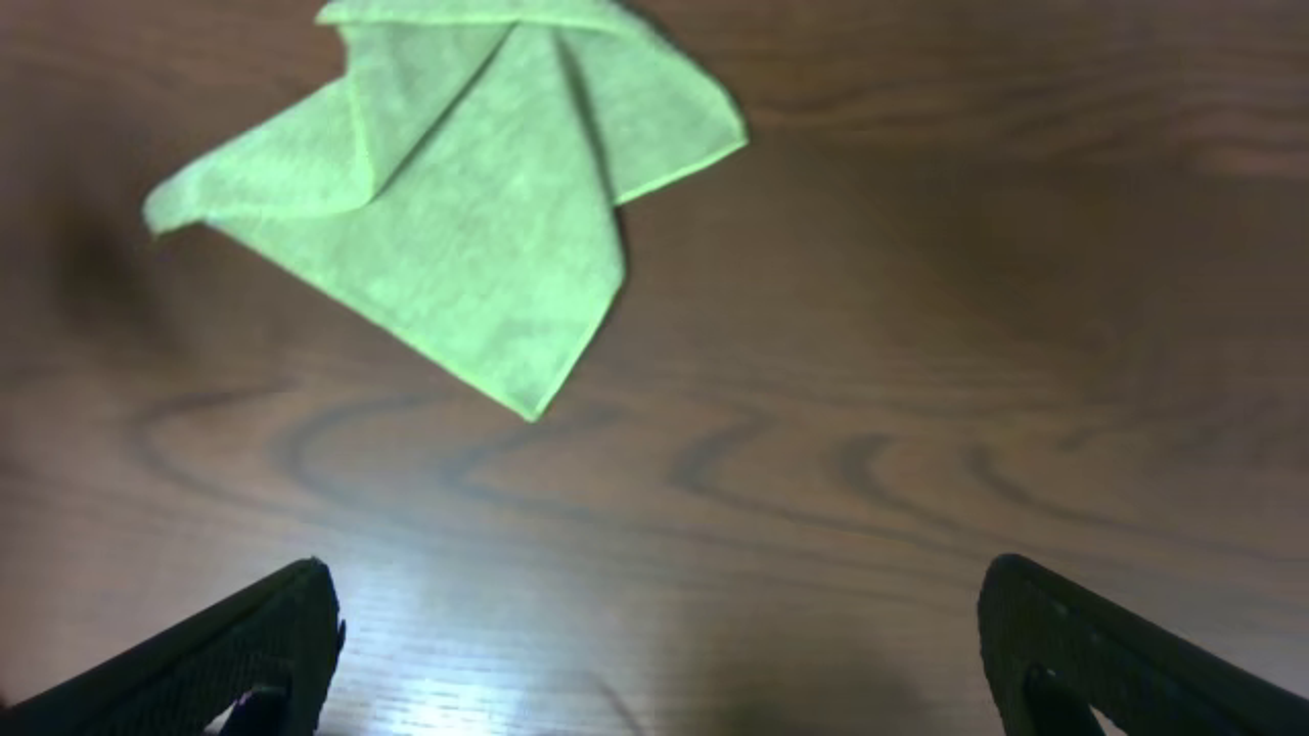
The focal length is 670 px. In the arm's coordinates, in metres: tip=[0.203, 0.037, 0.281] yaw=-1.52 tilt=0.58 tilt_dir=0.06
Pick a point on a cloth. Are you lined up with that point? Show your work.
Cloth: at (424, 191)
Spot straight below the gripper: (653, 499)
Error right in the image ≈ -0.143 m
Error up in the image ≈ 0.184 m
Image right, in the arm's axes = (cos(yaw), sin(yaw)) = (cos(-1.52), sin(-1.52)) = (0.051, -0.999)
Image up, in the arm's axes = (-sin(yaw), cos(yaw)) = (0.999, 0.051)
Move = error right × image right + error up × image up = -0.143 × (0.051, -0.999) + 0.184 × (0.999, 0.051) = (0.177, 0.152) m
New position = tip + move = (0.203, 0.037) + (0.177, 0.152) = (0.380, 0.189) m
Length of the move = √(0.177² + 0.152²) = 0.233 m
Lined up (within 0.02 m)? 0.233 ≥ 0.02, so no
